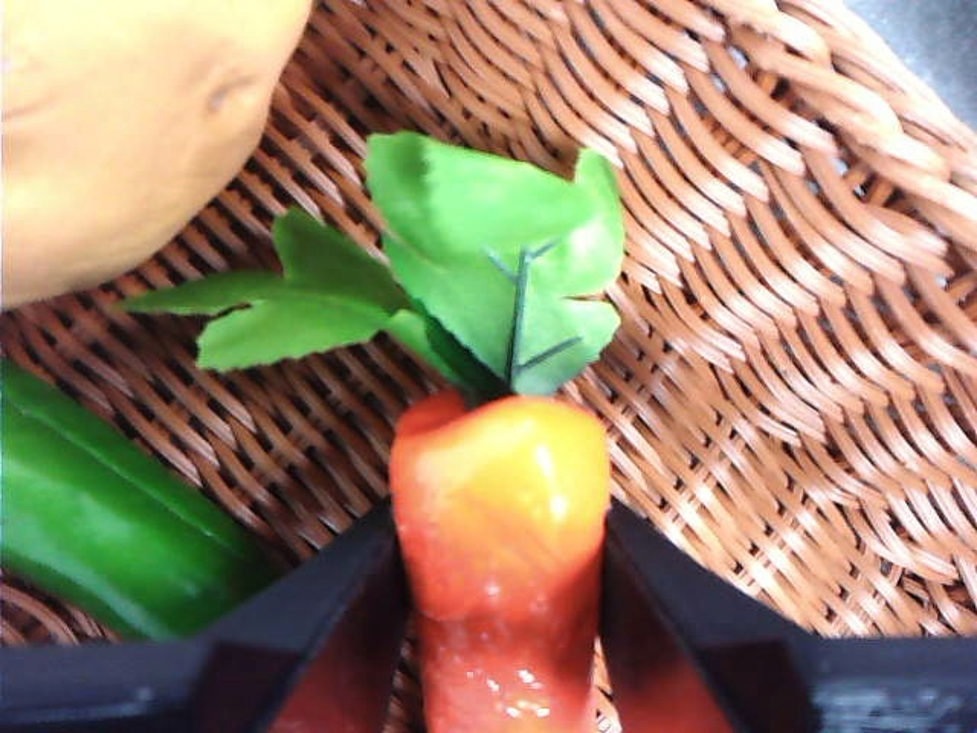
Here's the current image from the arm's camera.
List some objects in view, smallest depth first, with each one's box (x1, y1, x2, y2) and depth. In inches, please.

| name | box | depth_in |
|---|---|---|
| yellow toy potato | [0, 0, 311, 308] | 3.9 |
| brown wicker basket | [0, 0, 977, 635] | 5.4 |

